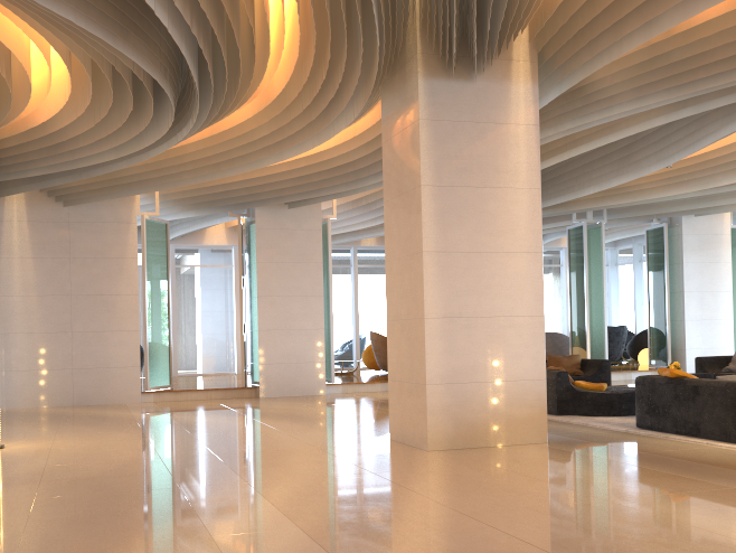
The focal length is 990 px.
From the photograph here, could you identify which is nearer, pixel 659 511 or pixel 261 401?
pixel 659 511

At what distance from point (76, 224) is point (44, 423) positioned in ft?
16.5

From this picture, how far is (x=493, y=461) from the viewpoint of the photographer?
8.32m

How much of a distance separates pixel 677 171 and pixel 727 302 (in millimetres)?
5541

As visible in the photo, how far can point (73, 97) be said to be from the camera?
12631 mm

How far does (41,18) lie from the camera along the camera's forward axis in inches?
332

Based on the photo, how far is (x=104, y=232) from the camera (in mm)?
18205

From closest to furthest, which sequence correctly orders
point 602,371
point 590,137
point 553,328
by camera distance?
point 590,137, point 602,371, point 553,328

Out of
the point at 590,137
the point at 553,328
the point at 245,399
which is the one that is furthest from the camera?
the point at 553,328

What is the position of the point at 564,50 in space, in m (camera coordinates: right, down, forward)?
(1.87, -2.15, 9.45)

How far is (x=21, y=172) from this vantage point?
1484cm

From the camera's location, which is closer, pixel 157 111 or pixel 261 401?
pixel 157 111

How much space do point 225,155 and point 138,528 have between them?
9239 mm

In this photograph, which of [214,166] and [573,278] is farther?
[573,278]

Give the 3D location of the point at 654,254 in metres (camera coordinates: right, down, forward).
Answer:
(6.43, -0.50, 21.85)

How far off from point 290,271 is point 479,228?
31.4 feet

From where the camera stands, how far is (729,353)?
2125 centimetres

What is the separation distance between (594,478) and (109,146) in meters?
8.38

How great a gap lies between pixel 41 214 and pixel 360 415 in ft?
25.1

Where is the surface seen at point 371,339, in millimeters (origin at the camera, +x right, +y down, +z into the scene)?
(94, 1417, 22221)

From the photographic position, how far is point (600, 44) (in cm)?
883

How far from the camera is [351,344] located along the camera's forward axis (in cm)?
2690

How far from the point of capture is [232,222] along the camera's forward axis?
82.7ft
